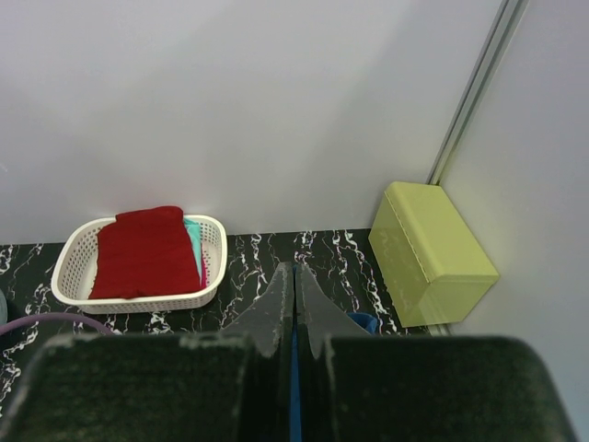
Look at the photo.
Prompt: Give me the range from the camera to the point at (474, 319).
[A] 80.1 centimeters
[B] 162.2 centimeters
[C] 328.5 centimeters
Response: [A] 80.1 centimeters

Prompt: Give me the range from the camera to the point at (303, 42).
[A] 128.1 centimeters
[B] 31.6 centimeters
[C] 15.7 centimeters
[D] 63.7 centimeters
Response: [D] 63.7 centimeters

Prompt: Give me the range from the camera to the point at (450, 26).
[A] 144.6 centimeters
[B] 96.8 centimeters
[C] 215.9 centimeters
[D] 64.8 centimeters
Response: [D] 64.8 centimeters

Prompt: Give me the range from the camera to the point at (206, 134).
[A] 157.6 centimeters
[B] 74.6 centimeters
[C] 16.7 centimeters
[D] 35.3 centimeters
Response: [B] 74.6 centimeters

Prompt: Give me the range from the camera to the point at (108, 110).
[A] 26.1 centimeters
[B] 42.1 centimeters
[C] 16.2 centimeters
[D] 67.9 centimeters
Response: [D] 67.9 centimeters

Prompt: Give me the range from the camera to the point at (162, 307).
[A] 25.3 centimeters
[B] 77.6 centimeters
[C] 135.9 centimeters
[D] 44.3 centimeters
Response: [B] 77.6 centimeters

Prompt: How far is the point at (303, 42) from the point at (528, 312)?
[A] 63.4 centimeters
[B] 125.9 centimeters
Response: [A] 63.4 centimeters

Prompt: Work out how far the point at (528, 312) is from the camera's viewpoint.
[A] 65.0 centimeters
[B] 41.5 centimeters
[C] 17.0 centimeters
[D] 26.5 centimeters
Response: [A] 65.0 centimeters

